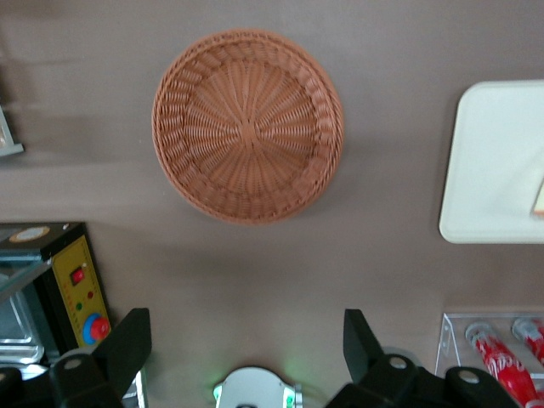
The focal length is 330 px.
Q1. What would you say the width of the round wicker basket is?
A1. approx. 29.0 centimetres

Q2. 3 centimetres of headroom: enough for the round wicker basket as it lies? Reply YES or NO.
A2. NO

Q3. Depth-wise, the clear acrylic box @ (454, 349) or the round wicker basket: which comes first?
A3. the round wicker basket

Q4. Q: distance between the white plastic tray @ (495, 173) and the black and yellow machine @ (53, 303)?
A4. approx. 76.8 centimetres

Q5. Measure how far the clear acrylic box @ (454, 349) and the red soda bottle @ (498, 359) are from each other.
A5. approx. 11.5 centimetres

